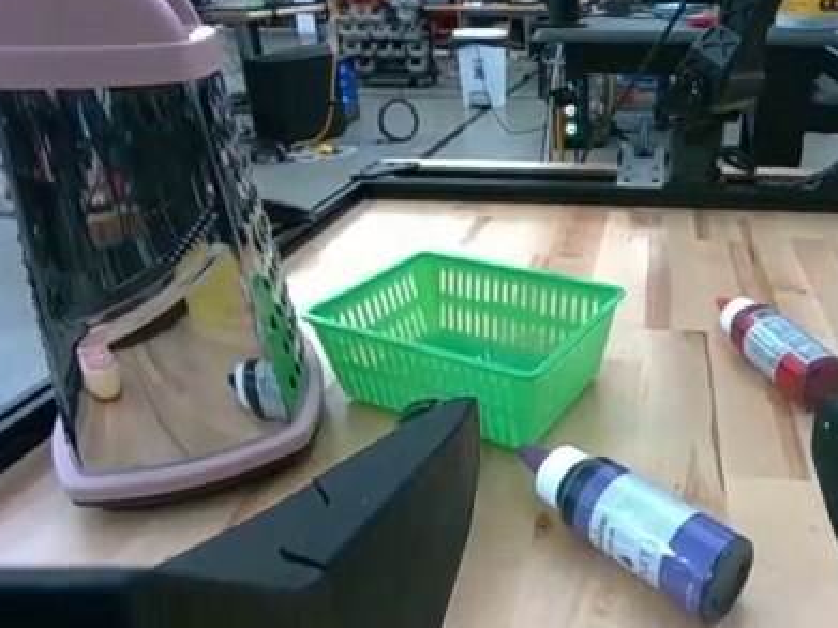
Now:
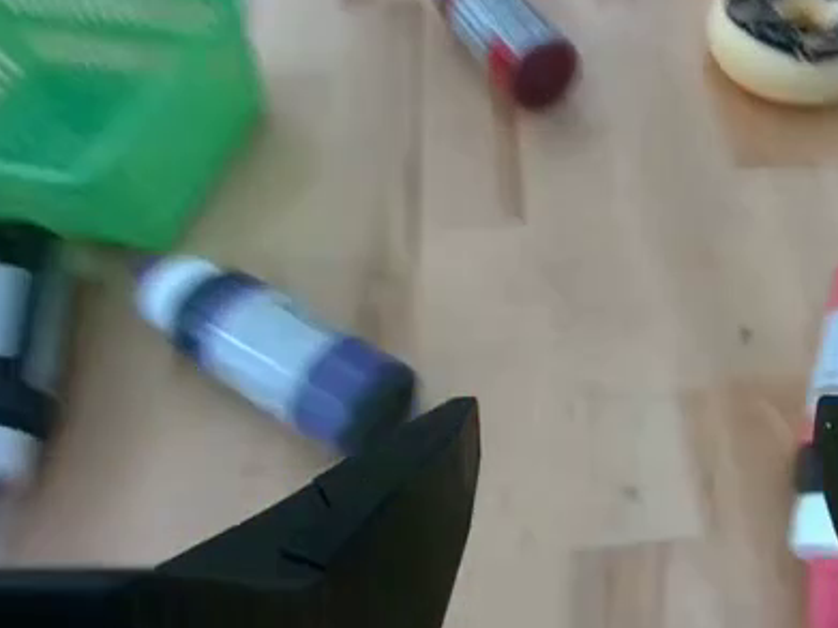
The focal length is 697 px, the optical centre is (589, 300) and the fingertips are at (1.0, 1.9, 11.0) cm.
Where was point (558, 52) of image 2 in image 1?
[836, 367]
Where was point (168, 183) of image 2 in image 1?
[547, 405]
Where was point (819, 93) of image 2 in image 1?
out of view
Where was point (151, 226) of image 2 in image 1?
[529, 430]
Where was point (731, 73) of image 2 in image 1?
out of view
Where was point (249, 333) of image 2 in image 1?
[625, 497]
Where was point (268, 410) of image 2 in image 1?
[631, 563]
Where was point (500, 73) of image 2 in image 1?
[787, 377]
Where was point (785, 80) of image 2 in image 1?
out of view
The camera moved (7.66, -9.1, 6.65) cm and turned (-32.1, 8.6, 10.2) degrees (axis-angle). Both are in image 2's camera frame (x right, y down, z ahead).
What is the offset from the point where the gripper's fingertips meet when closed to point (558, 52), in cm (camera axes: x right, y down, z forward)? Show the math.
Same point in image 1: (836, 367)
Lens distortion: small
Corrected for the turn = (836, 367) rotated by (32.1, -8.6, -10.2) degrees = (716, -84)
Shift in x = 716 − 558 = 158 px
Pixels from centre = 716 − 589 = 127 px
Depth = (focal length × move right − pixels from centre × move ahead) / shift = (697 × 7.66 − 127 × 6.65) / 158 = (5339.02 − 844.55) / 158 = 4494.47 / 158 = 28.4 cm
Right of the camera = (x − centre x) × depth / focal length = (558 − 589) × 28.4 / 697 = -1.3 cm
Down from the camera = (y − centre y) × depth / focal length = (52 − 300) × 28.4 / 697 = -10.1 cm
From the fingertips = (right, down, depth) − fingertips = (-1.3, -10.1, 28.4) − (1.0, 1.9, 11.0) = (-2.3, -12.0, 17.4) cm
Would closing now pinch that exact spot? no
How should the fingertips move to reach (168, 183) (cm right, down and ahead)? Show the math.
Same point in image 1: (547, 405)
Lens distortion: small
Corrected for the turn = (547, 405) rotated by (32.1, -8.6, -10.2) degrees = (414, 13)
Shift in x = 414 − 168 = 246 px
Pixels from centre = 414 − 589 = -175 px
Depth = (focal length × move right − pixels from centre × move ahead) / shift = (697 × 7.66 − (-175) × 6.65) / 246 = (5339.02 − (-1163.75)) / 246 = 6502.77 / 246 = 26.4 cm
Right of the camera ≈ -16.1 cm
Down from the camera ≈ -4.5 cm
From the fingertips = (right, down, depth) − fingertips = (-16.1, -4.5, 26.4) − (1.0, 1.9, 11.0) = (-17.1, -6.4, 15.4) cm
Would closing now pinch that exact spot? no
